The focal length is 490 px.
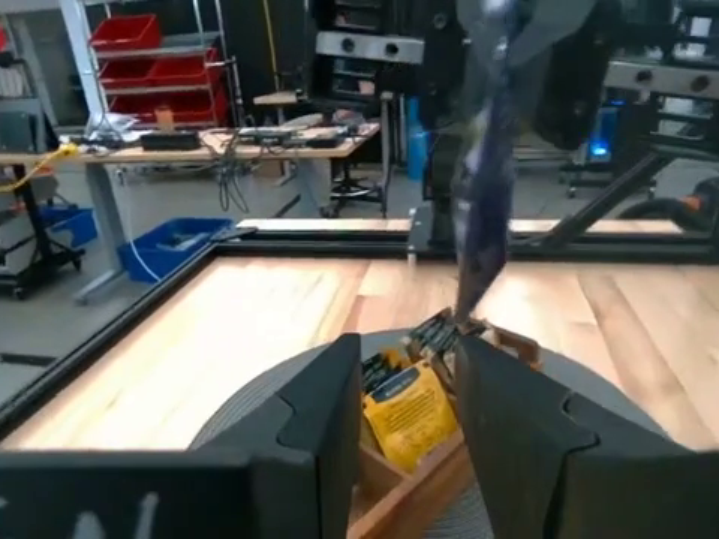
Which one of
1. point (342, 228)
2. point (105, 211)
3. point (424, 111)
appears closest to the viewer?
point (424, 111)

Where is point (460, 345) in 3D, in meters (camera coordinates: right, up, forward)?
(0.022, -0.016, 0.103)

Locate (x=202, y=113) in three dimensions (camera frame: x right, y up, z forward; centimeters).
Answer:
(-142.4, 142.5, 443.0)

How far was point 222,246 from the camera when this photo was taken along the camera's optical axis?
769mm

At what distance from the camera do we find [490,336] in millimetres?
382

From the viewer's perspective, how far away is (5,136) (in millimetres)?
2357

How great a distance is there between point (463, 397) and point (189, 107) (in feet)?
15.885

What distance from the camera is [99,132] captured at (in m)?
2.412

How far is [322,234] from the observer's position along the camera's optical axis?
30.81 inches

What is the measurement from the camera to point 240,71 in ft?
15.563

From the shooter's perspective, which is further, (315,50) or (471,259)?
(315,50)

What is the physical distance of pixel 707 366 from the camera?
0.440m

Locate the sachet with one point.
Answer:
(484, 178)

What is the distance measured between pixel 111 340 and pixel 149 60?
4700 mm

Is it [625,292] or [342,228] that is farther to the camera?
[342,228]

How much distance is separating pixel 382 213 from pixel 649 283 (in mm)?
2864

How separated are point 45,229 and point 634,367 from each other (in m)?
3.225

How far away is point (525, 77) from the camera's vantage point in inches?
5.53
